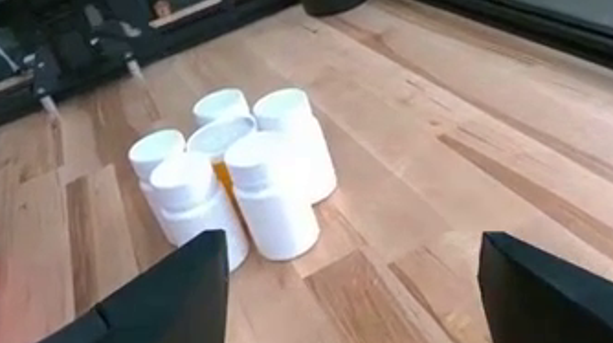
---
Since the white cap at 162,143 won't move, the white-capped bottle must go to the left in the image to meet it.
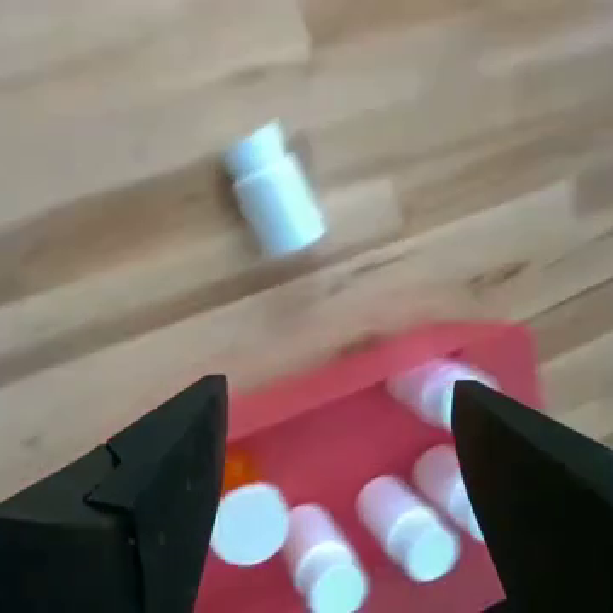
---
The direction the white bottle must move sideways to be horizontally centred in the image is left.
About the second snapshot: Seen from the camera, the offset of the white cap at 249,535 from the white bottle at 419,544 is 102 millimetres left, 18 millimetres up and 30 millimetres back.
